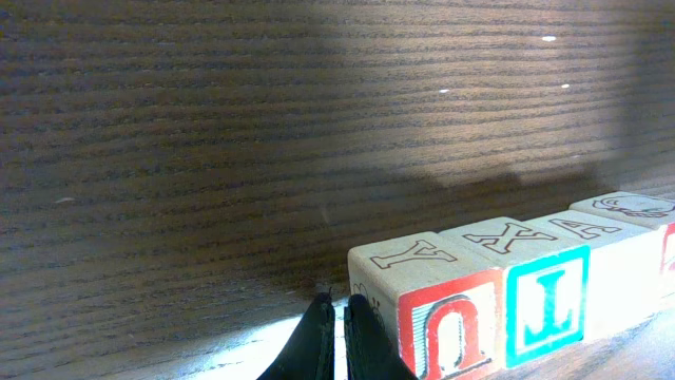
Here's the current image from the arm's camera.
1. From the camera, how far is the white-faced block at (622, 268)? (in cm) Don't use digits.
ten centimetres
2. Checking: how far is the red-faced block at (448, 318) from my camera right now? (in cm) Don't use digits.
eight centimetres
3. Which is nearer to the camera, would you say: point (246, 84) or point (506, 189)?
point (246, 84)
4. In this picture, how far from the camera is point (203, 231)? (in cm) Don't use digits.
nine centimetres
5. So how far is the white-faced block at (622, 268) from the red-faced block at (448, 318)? (in cm) Don't use digits.
six centimetres
6. Need depth of the blue-faced block at (543, 301) from the camera. (in cm) Don't use digits.
nine centimetres
